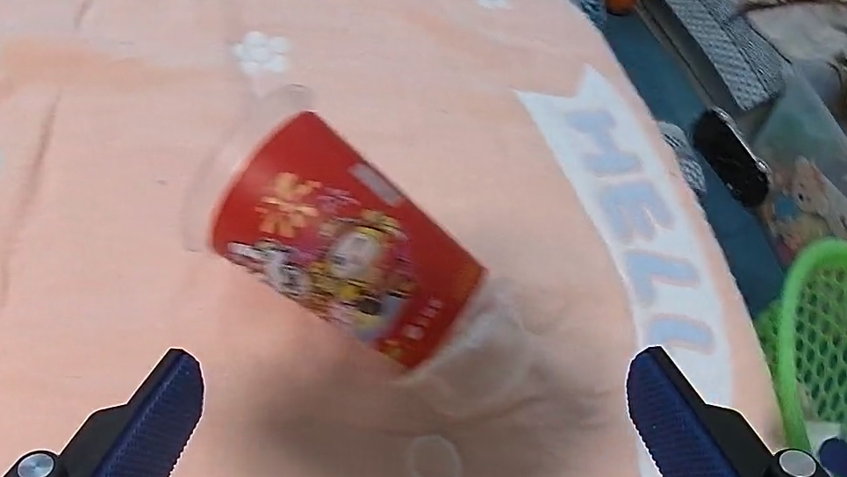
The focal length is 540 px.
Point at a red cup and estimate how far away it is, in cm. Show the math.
Position in the image: (348, 252)
Edges: (240, 167), (466, 311)
Size in the image = sqrt((466 - 240)^2 + (311 - 167)^2) = 268 px
True size: about 10.3 cm
Distance = focal length * true size / size in the image = 540 * 10.3 / 268 = 20.8 cm
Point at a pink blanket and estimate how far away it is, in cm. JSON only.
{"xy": [18, 309], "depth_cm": 21.2}
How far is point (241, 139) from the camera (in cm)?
20.2
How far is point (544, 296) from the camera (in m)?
0.284
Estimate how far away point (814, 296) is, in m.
0.392
